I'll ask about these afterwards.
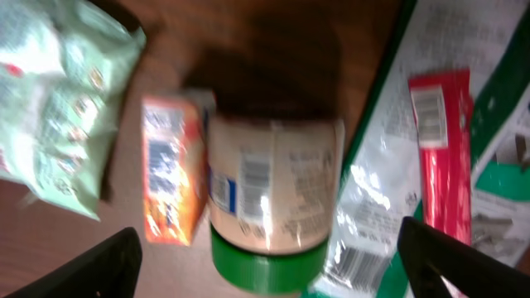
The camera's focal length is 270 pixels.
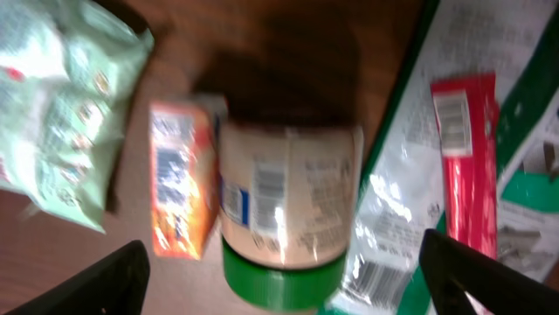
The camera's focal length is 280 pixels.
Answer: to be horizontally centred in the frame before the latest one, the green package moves right.
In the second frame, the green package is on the left.
